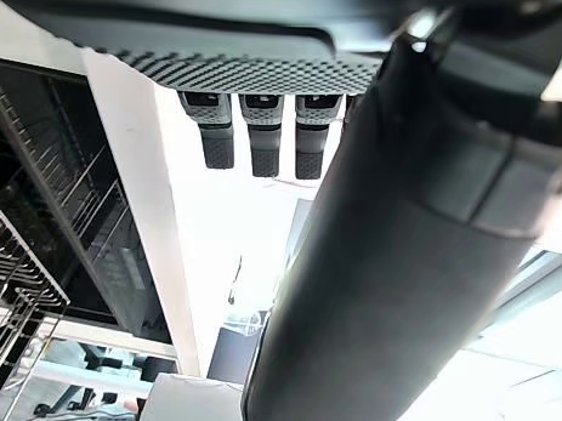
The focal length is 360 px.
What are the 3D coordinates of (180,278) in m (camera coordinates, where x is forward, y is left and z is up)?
(0.379, 0.104, -0.070)

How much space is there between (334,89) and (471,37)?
49 mm

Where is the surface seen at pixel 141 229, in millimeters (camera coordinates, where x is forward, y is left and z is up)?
(315, 120, -16)

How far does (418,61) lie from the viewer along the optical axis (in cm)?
4.7

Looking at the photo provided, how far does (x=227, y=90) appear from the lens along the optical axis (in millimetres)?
99

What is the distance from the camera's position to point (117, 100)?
0.207m

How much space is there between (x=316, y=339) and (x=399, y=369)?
0.015 meters

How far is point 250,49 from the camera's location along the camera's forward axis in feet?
0.184

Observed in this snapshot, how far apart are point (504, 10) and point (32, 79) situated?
298 millimetres

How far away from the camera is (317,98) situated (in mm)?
124

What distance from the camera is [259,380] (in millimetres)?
82

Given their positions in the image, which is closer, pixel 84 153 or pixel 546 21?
pixel 546 21

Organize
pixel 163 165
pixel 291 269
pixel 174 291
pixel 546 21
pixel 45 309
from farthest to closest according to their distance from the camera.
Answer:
pixel 45 309 → pixel 174 291 → pixel 163 165 → pixel 291 269 → pixel 546 21

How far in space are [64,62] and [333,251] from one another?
0.822 feet

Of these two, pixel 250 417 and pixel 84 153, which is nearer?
pixel 250 417

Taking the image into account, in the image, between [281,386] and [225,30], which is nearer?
[225,30]

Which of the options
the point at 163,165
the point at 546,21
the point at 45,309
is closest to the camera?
the point at 546,21

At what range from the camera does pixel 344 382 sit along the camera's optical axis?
0.215 ft

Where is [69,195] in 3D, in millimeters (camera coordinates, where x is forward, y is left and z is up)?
(363, 209, 15)

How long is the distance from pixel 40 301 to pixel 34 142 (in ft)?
1.429

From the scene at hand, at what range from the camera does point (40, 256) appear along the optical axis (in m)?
0.521

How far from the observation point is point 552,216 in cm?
4.7

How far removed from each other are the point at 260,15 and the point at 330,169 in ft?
0.087
